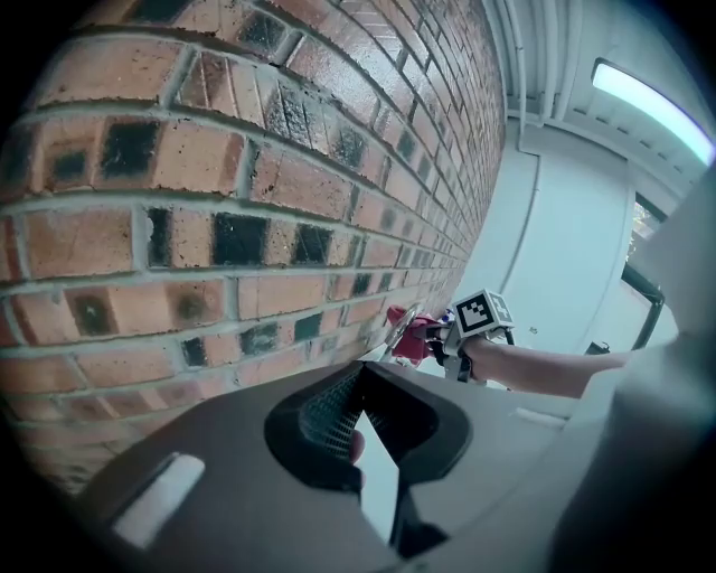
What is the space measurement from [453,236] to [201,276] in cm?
74.2

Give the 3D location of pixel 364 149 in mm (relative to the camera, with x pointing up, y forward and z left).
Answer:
(158, 168, -5)

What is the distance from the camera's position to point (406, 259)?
14.87 inches

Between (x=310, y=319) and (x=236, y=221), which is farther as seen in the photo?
(x=310, y=319)

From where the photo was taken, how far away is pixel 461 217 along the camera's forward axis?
23.44 inches

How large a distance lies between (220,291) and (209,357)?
0.270 feet

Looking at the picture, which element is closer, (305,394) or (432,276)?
(305,394)

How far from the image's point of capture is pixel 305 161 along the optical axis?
0.13 metres

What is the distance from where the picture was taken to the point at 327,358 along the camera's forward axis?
318 millimetres

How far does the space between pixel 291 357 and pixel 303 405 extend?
20.8cm

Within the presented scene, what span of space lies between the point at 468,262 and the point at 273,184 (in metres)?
1.62

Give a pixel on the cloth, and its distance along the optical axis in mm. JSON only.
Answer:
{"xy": [411, 337], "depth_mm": 355}

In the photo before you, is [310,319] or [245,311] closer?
[245,311]

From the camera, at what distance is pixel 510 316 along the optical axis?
22.7cm

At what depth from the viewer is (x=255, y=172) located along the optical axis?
10.9cm

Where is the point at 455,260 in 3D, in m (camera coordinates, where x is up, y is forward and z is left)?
(0.129, 0.844, -0.524)

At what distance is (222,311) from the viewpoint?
13.6 centimetres

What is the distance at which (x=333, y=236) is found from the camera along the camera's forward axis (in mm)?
200
